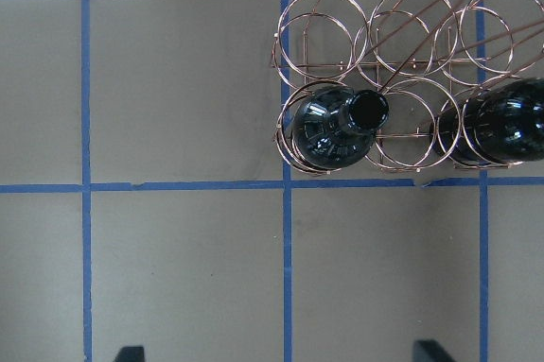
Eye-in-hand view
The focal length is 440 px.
(1) Tell the distance of the fingers tips to the glossy black wine bottle at pixel <359, 111>.
A: 29.1 inches
B: 6.9 inches
C: 59.9 inches
D: 14.2 inches
Solution: B
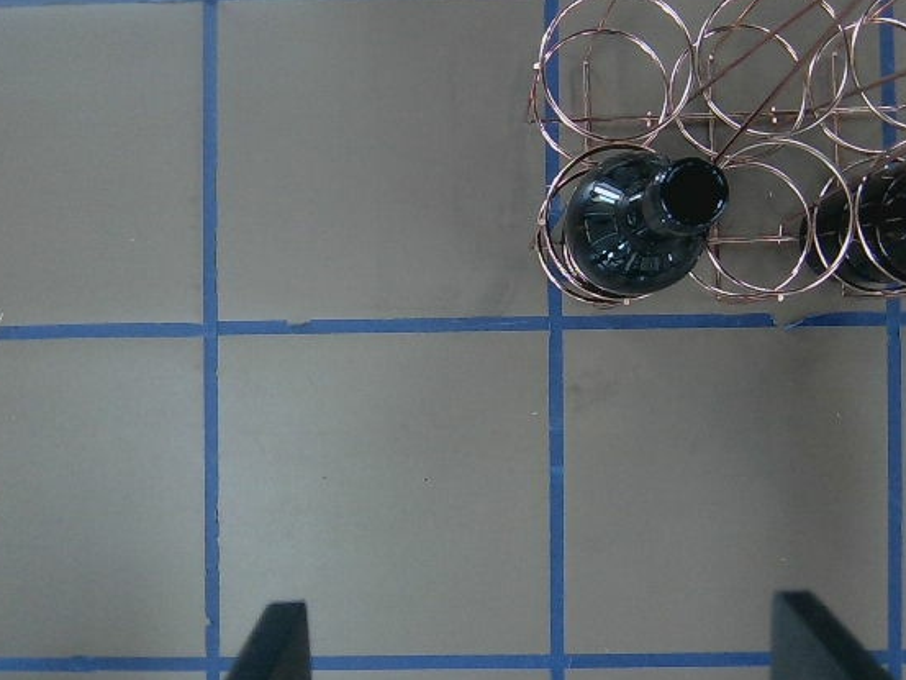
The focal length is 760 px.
(2) Tell the distance of the fingers tips to the glossy black wine bottle at pixel <626, 222>.
A: 8.9 inches
B: 3.5 inches
C: 5.6 inches
Solution: A
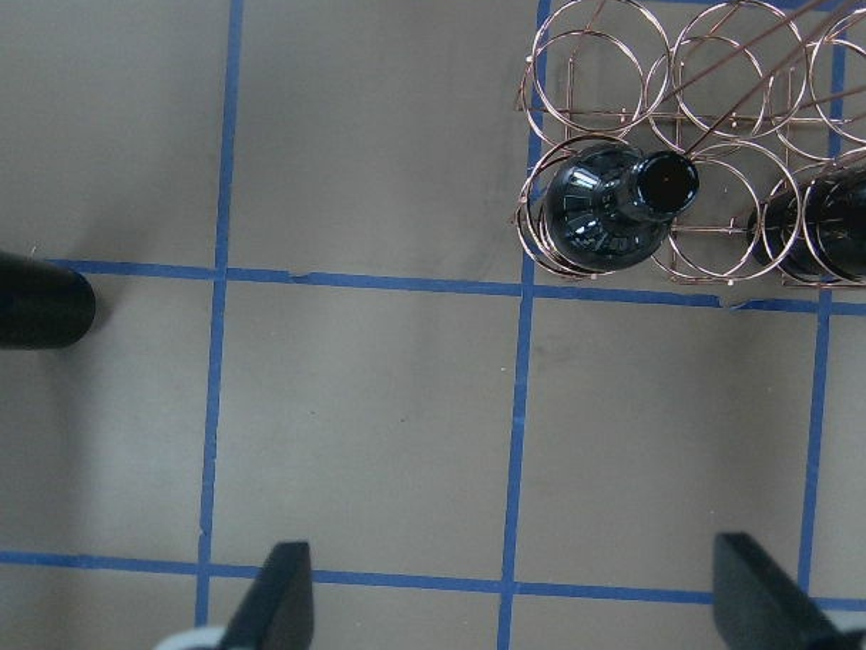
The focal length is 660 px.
(3) Tell the distance of the fingers tips to the glossy black wine bottle at pixel <608, 228>.
A: 8.6 inches
B: 16.5 inches
C: 31.5 inches
Solution: A
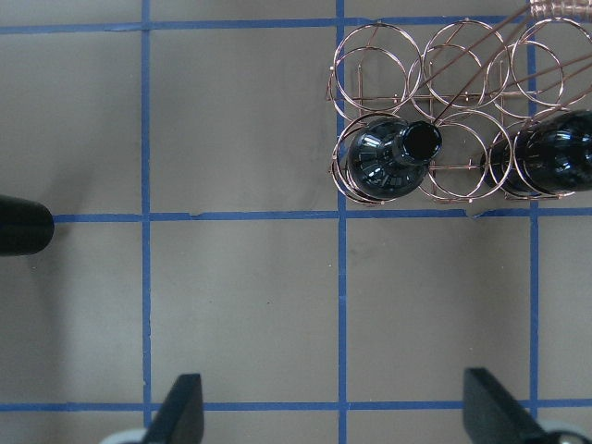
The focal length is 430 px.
(4) Tell the distance of the fingers tips to the glossy black wine bottle at pixel <376, 145>.
A: 9.2 inches
B: 6.2 inches
Solution: A
